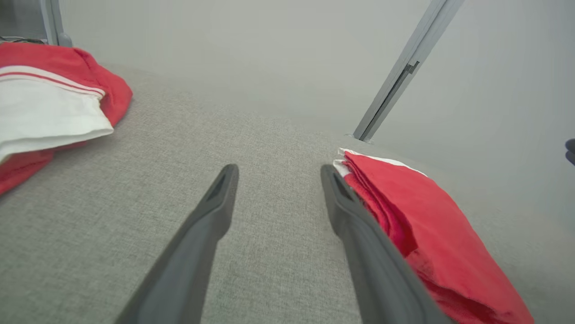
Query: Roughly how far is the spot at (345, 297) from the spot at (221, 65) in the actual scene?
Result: 65.5 cm.
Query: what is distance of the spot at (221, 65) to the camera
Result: 65.0 cm.
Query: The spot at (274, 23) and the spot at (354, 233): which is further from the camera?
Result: The spot at (274, 23).
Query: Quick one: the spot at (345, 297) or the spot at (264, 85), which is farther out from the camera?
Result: The spot at (264, 85).
